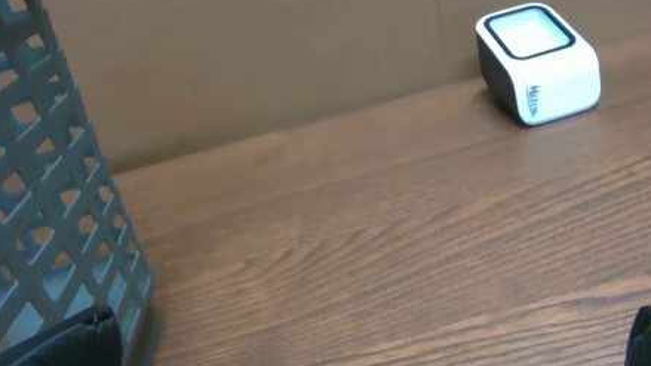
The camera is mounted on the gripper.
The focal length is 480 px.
Query: Which of the two, the spot at pixel (x=146, y=217) or the spot at pixel (x=258, y=300), is further from the camera?
Result: The spot at pixel (x=146, y=217).
Query: Tell me how far into the scene the spot at pixel (x=186, y=135) sits, measured from the camera. Round it. Write numbers in words.
Result: Sixty-six centimetres.
Query: Tell me the depth offset from the spot at pixel (x=470, y=141) to the spot at pixel (x=592, y=14). Round it. Write numbers in words.
Result: Eleven centimetres.
Query: How far is the spot at pixel (x=238, y=39) from where the picture was taken? Round it. Write numbers in words.
Result: Fifty-nine centimetres.
Query: How far does the spot at pixel (x=110, y=107) lie from the point of view of this shot? Round it. Write numbers in words.
Result: Sixty-four centimetres.
